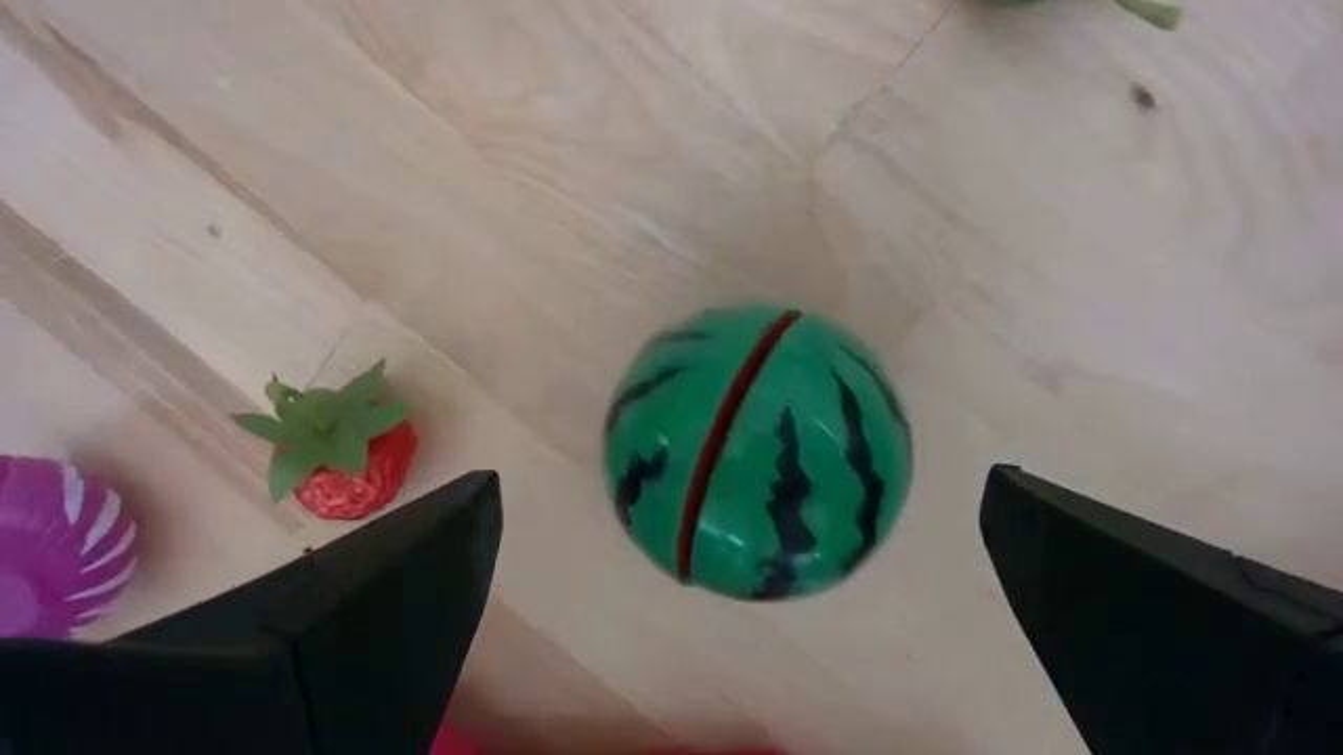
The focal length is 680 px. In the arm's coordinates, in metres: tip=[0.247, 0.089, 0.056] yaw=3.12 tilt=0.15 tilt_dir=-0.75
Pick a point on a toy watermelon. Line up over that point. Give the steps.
Toy watermelon: at (758, 454)
Going straight down, the gripper lands at: (740, 471)
Offset right in the picture ≈ 0.003 m
Offset up in the picture ≈ 0.003 m
Picture right, in the arm's axes = (cos(yaw), sin(yaw)) = (cos(3.12), sin(3.12)) = (-1.000, 0.022)
Picture up, in the arm's axes = (-sin(yaw), cos(yaw)) = (-0.022, -1.000)
Move = offset right * picture right + offset up * picture up = 0.003 * (-1.000, 0.022) + 0.003 * (-0.022, -1.000) = (-0.003, -0.003) m
Goal = tip + move = (0.247, 0.089) + (-0.003, -0.003) = (0.244, 0.086) m
Length of the move = sqrt((-0.003)^2 + (-0.003)^2) = 0.004 m
Lined up before moving (within 0.02 m)? 0.004 < 0.02, so yes
